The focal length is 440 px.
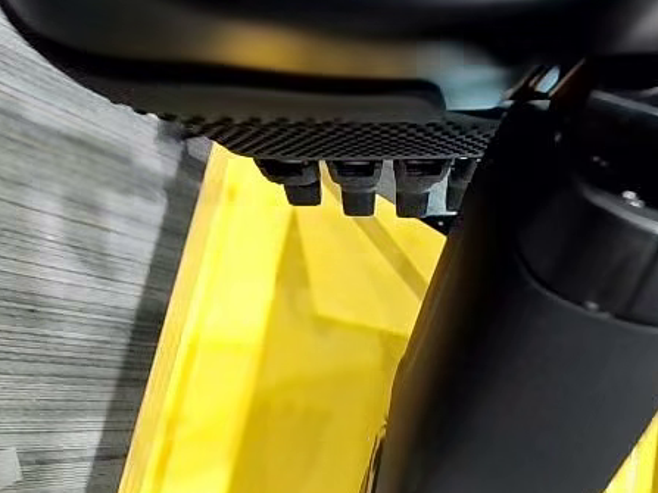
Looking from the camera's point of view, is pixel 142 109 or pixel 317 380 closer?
pixel 142 109

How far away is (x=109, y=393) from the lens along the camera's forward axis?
579mm

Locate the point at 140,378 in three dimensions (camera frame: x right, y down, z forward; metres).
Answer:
(-0.234, 0.168, 0.601)

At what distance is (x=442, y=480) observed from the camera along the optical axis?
6.0 centimetres

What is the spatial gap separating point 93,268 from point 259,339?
0.223 metres

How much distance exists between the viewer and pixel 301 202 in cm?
19.6

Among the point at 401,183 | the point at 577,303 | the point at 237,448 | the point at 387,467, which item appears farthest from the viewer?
the point at 237,448

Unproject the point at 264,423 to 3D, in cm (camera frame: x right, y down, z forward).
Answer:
(-6.8, 19.2, 49.6)

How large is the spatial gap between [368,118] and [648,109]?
0.127ft

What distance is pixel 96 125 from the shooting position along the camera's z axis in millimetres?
559

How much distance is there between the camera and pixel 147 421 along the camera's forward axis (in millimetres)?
452

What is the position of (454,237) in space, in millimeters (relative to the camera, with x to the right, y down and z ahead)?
(17, -1, 59)

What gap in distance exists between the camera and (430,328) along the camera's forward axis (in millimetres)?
59

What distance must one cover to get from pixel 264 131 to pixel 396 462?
6.1 cm

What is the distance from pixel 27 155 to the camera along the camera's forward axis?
522 mm

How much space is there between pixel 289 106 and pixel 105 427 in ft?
2.040

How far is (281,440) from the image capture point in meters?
0.510

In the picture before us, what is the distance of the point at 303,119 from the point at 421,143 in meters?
0.027

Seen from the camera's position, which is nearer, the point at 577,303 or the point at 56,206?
the point at 577,303

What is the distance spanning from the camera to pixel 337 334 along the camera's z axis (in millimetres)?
555

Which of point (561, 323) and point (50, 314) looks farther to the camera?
point (50, 314)

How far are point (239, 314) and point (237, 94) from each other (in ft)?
1.405

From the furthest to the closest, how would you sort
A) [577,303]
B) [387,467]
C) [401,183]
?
[401,183] > [387,467] > [577,303]
